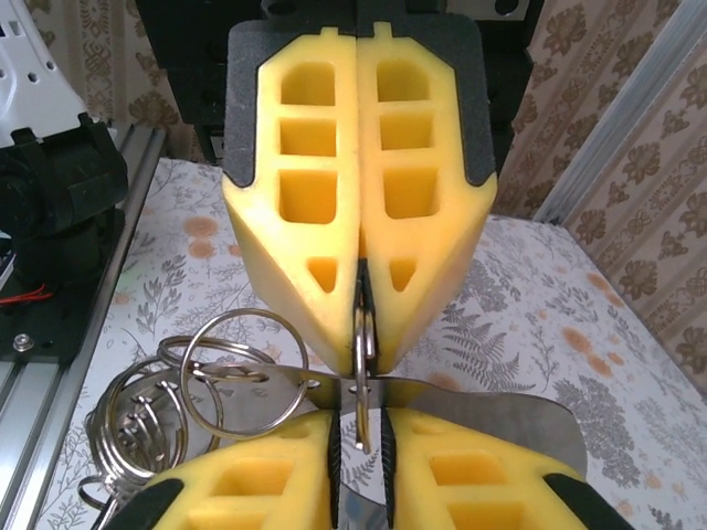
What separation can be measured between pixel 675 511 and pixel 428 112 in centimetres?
51.3

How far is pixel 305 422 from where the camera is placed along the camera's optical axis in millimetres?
83

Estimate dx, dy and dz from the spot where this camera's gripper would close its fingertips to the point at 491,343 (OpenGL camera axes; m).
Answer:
(0.158, -0.058, -0.416)

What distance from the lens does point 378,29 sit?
0.287 feet

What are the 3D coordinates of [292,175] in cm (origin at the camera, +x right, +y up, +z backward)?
(-1.2, 1.6, -7.8)

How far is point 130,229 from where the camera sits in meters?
0.472

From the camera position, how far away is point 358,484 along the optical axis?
13.39 inches

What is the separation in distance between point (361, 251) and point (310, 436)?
1.35 inches

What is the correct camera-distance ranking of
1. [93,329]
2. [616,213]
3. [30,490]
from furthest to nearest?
[616,213], [93,329], [30,490]

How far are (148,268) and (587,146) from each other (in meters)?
0.752

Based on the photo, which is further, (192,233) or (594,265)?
(594,265)

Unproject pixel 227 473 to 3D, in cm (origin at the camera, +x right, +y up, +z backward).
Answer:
(-2.0, -3.2, -6.7)

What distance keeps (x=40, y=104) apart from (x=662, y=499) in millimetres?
629

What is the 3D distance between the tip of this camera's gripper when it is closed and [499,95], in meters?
0.099

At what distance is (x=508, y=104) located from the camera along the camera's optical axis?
128 millimetres

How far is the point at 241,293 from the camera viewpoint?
45.1cm

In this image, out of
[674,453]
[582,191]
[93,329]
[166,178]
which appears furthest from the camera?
[582,191]

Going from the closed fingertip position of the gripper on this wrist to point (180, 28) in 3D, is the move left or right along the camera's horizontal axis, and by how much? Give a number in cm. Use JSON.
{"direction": "left", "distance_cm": 4.4}

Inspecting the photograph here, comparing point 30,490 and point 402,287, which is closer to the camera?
point 402,287

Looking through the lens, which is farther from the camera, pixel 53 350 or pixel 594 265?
pixel 594 265

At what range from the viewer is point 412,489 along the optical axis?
2.39 inches

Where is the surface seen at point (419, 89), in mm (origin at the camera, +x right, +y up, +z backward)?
(13, 35, -87)

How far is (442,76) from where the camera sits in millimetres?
84

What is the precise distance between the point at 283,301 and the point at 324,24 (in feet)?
0.192

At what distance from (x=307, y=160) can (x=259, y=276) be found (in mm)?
25

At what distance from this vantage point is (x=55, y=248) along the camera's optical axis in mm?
347

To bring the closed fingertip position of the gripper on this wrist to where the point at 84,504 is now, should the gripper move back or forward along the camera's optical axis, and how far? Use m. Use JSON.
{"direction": "forward", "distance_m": 0.185}
